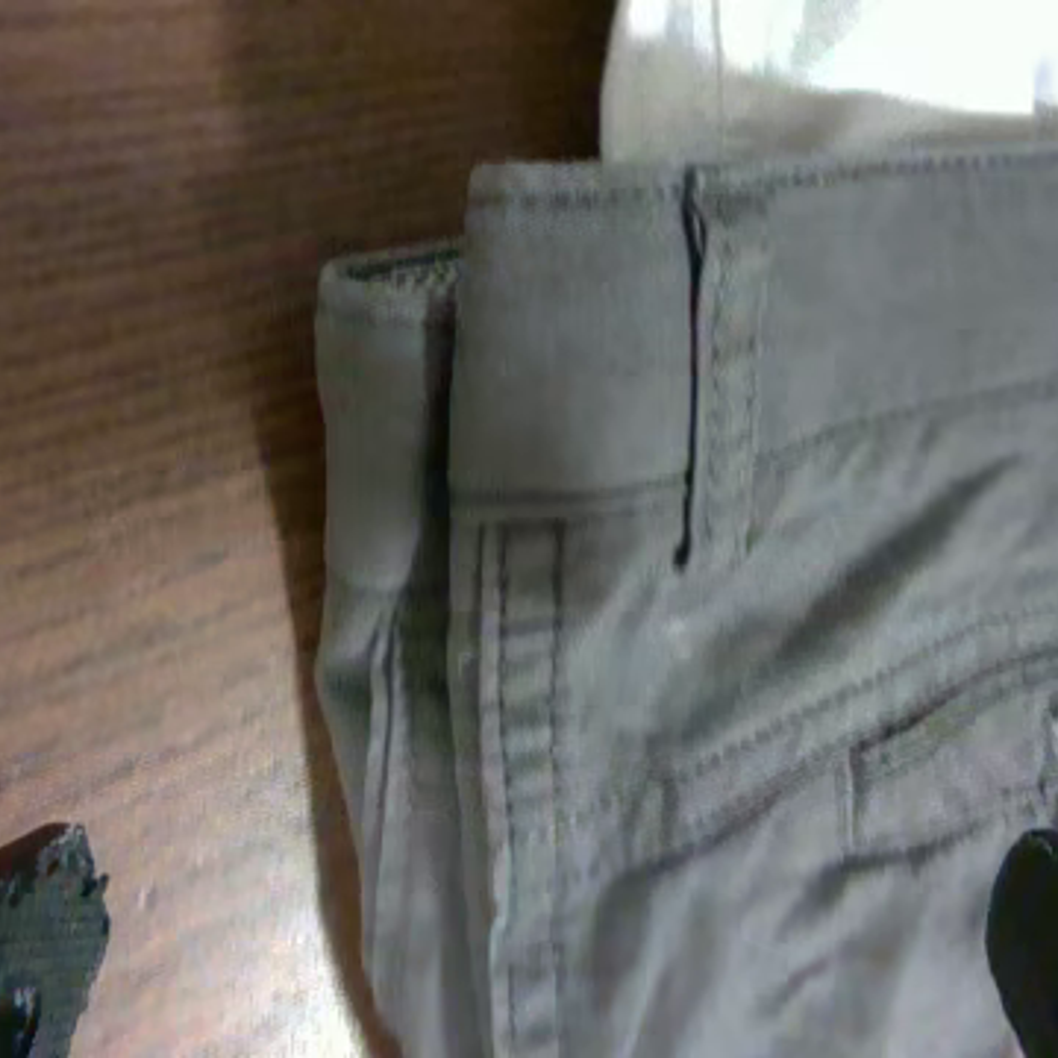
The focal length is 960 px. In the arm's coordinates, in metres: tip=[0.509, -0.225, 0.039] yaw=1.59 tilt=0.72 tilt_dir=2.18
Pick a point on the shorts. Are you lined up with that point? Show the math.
Shorts: pixel (841, 548)
Spot straight below the gripper: (386, 785)
Offset right in the image ≈ 0.069 m
Offset up in the image ≈ 0.029 m
Image right, in the arm's axes = (cos(yaw), sin(yaw)) = (cos(1.59), sin(1.59)) = (-0.019, 1.000)
Image up, in the arm's axes = (-sin(yaw), cos(yaw)) = (-1.000, -0.019)
Move = offset right × image right + offset up × image up = 0.069 × (-0.019, 1.000) + 0.029 × (-1.000, -0.019) = (-0.030, 0.068) m
Target = tip + move = (0.509, -0.225) + (-0.030, 0.068) = (0.479, -0.157) m
Distance to move = √((-0.030)² + 0.068²) = 0.074 m
Lined up (within 0.02 m)? 0.074 ≥ 0.02, so no
